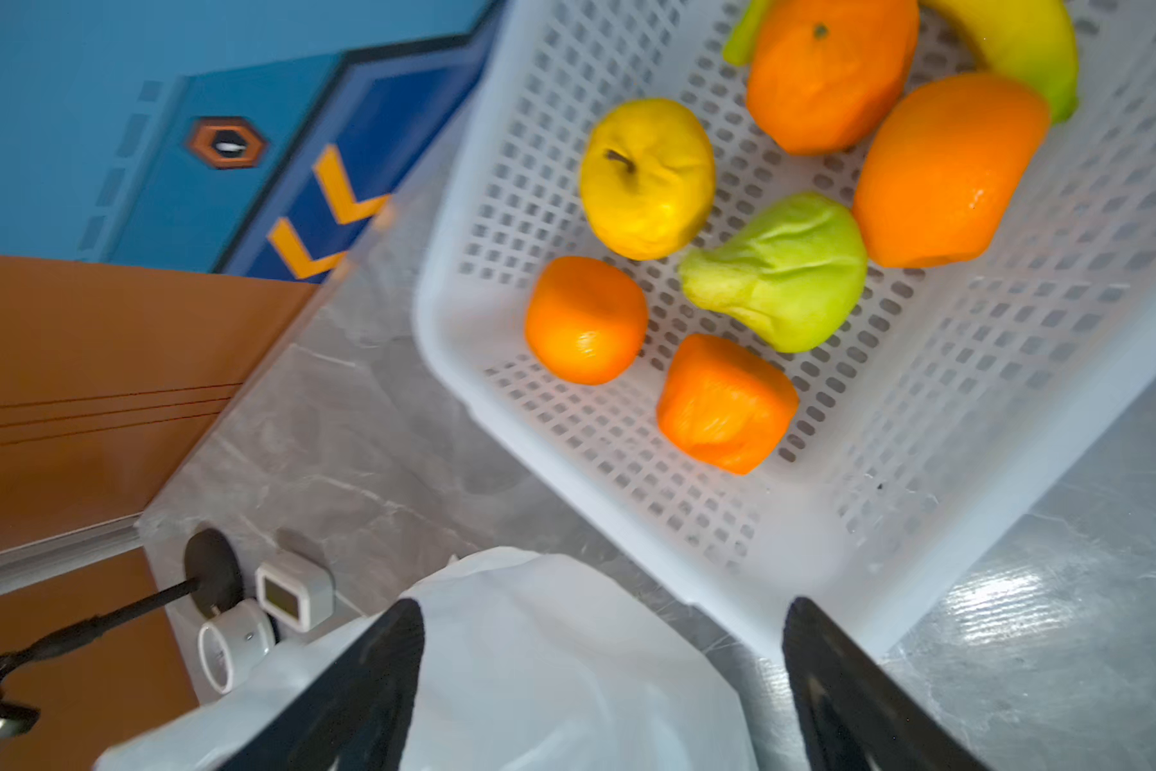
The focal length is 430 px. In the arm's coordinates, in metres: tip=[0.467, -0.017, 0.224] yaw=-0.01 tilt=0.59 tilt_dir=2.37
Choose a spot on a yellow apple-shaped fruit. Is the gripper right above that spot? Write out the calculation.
Yellow apple-shaped fruit: at (644, 177)
Spot straight below the gripper: (717, 459)
Gap right in the image ≈ -0.036 m
Gap up in the image ≈ 0.133 m
Image right, in the arm's axes = (cos(yaw), sin(yaw)) = (cos(-0.01), sin(-0.01)) = (1.000, -0.010)
Image up, in the arm's axes = (-sin(yaw), cos(yaw)) = (0.010, 1.000)
Move = gap right × image right + gap up × image up = -0.036 × (1.000, -0.010) + 0.133 × (0.010, 1.000) = (-0.035, 0.133) m
Target = tip + move = (0.467, -0.017) + (-0.035, 0.133) = (0.432, 0.116) m
Length of the move = √((-0.035)² + 0.133²) = 0.138 m
Lined up (within 0.02 m)? 0.138 ≥ 0.02, so no
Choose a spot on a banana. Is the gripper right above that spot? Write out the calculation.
Banana: at (1022, 40)
Spot straight below the gripper: (717, 459)
Gap right in the image ≈ 0.119 m
Gap up in the image ≈ 0.175 m
Image right, in the arm's axes = (cos(yaw), sin(yaw)) = (cos(-0.01), sin(-0.01)) = (1.000, -0.010)
Image up, in the arm's axes = (-sin(yaw), cos(yaw)) = (0.010, 1.000)
Move = gap right × image right + gap up × image up = 0.119 × (1.000, -0.010) + 0.175 × (0.010, 1.000) = (0.121, 0.174) m
Target = tip + move = (0.467, -0.017) + (0.121, 0.174) = (0.588, 0.157) m
Length of the move = √(0.121² + 0.174²) = 0.212 m
Lined up (within 0.02 m)? 0.212 ≥ 0.02, so no
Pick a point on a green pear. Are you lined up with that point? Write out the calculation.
Green pear: at (781, 274)
Spot straight below the gripper: (717, 459)
Gap right in the image ≈ 0.028 m
Gap up in the image ≈ 0.085 m
Image right, in the arm's axes = (cos(yaw), sin(yaw)) = (cos(-0.01), sin(-0.01)) = (1.000, -0.010)
Image up, in the arm's axes = (-sin(yaw), cos(yaw)) = (0.010, 1.000)
Move = gap right × image right + gap up × image up = 0.028 × (1.000, -0.010) + 0.085 × (0.010, 1.000) = (0.029, 0.085) m
Target = tip + move = (0.467, -0.017) + (0.029, 0.085) = (0.496, 0.068) m
Length of the move = √(0.029² + 0.085²) = 0.090 m
Lined up (within 0.02 m)? 0.090 ≥ 0.02, so no
